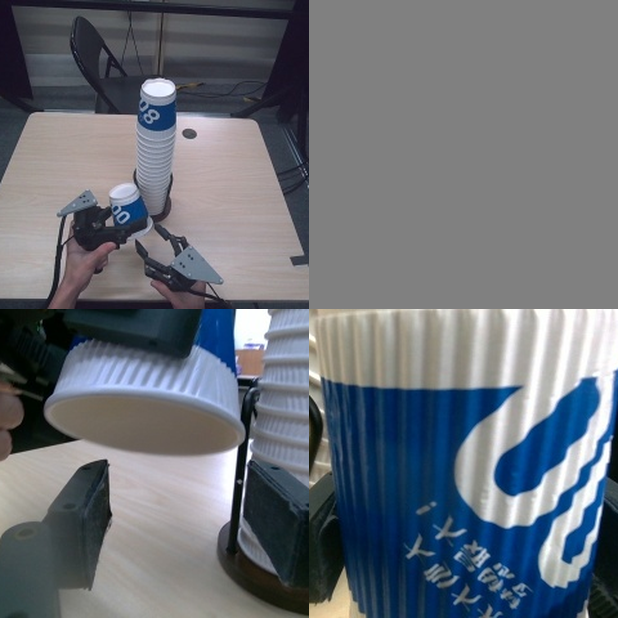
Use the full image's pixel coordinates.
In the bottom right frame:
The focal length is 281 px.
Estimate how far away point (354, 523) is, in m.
0.062
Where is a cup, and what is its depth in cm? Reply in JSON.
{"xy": [469, 469], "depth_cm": 4.8}
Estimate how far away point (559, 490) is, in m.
0.052
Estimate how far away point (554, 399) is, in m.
0.046
